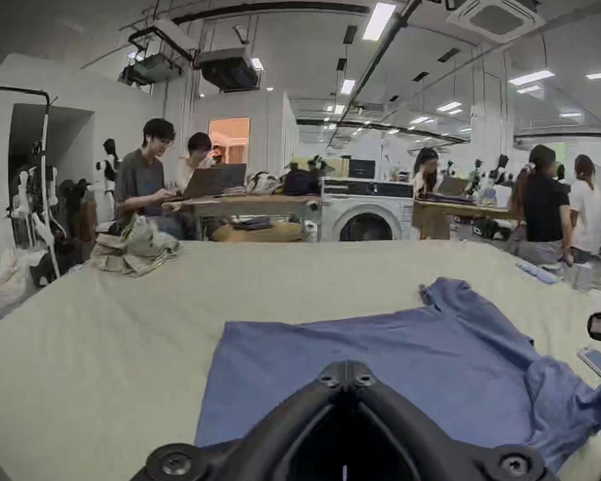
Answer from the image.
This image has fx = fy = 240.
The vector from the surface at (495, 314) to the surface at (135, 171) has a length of 1.97 metres.
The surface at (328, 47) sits 6.12 metres from the camera.
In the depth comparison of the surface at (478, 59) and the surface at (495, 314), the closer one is the surface at (495, 314).
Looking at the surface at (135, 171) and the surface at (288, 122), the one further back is the surface at (288, 122).
